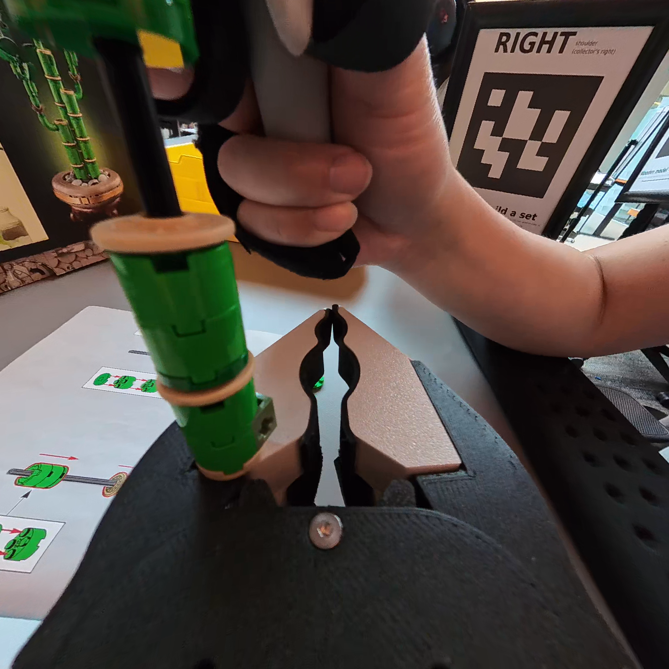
Operator: Need depth of the small grey block at column 266, row 420 from the camera. Use inches. Return JSON.
Robot: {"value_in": 2.6}
Operator: Quick one: depth of the point at column 440, row 473? Use inches. Return JSON.
Robot: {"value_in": 2.5}
Operator: What's the camera's distance to the yellow bin at column 188, row 177? Use inches. Return JSON.
Robot: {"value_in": 13.9}
Operator: Looking at this photo, what's the depth of the green stalk at column 188, row 347? Use inches. Return JSON.
Robot: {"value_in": 1.8}
